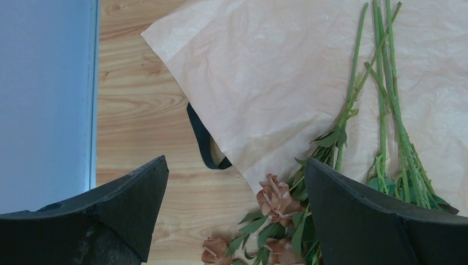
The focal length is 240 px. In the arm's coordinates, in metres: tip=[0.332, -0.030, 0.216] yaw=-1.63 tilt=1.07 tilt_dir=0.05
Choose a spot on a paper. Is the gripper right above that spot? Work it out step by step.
Paper: at (255, 54)
Going straight down, the gripper lands at: (262, 169)
Offset right in the image ≈ -0.009 m
Offset up in the image ≈ 0.170 m
Image right, in the arm's axes = (cos(yaw), sin(yaw)) = (cos(-1.63), sin(-1.63)) = (-0.059, -0.998)
Image up, in the arm's axes = (-sin(yaw), cos(yaw)) = (0.998, -0.059)
Move = offset right · image right + offset up · image up = -0.009 · (-0.059, -0.998) + 0.170 · (0.998, -0.059) = (0.170, -0.001) m
Goal = tip + move = (0.332, -0.030) + (0.170, -0.001) = (0.502, -0.031) m
Length of the move = √(0.170² + (-0.001)²) = 0.170 m
Lined up (within 0.02 m)? 0.170 ≥ 0.02, so no
